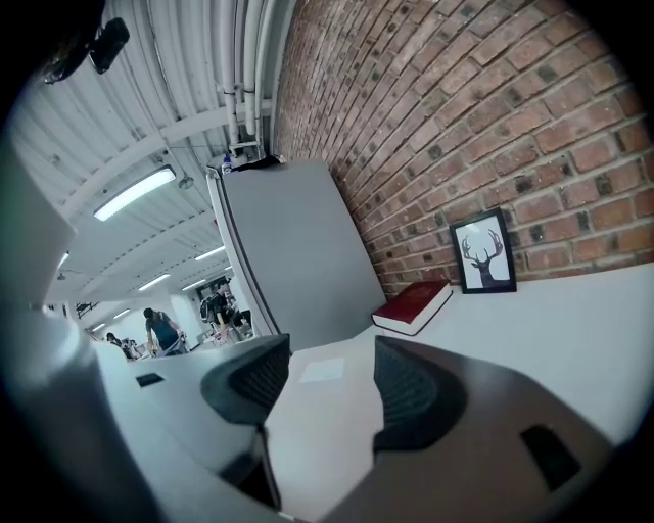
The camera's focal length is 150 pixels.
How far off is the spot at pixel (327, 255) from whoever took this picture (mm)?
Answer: The spot at pixel (327, 255) sits about 647mm away.
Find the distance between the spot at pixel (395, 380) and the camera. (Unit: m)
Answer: Depth: 0.065m.
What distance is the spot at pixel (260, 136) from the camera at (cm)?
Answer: It's 134.5cm away.
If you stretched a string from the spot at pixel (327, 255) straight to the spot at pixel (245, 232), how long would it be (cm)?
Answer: roughly 34.1cm
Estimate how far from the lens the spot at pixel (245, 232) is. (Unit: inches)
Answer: Roughly 21.5in from the viewpoint.
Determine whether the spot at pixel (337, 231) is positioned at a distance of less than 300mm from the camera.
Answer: No
